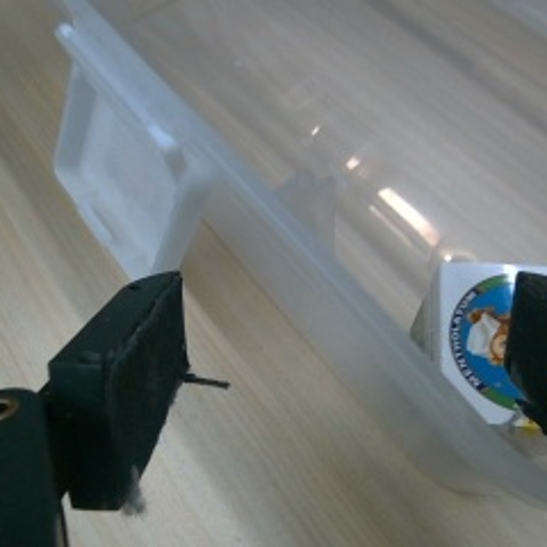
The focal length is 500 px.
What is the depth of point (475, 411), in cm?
12.4
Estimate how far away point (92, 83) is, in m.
0.142
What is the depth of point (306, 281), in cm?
21.6
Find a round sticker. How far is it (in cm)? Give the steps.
Location: (482, 311)
Endpoints: (478, 285), (487, 400)
Size in pixels = sqrt((487 - 478)^2 + (400 - 285)^2) = 115 px
Physical size: about 3.2 cm
Distance from the camera = focal length * physical size / size in pixels = 500 * 3.2 / 115 = 13.9 cm
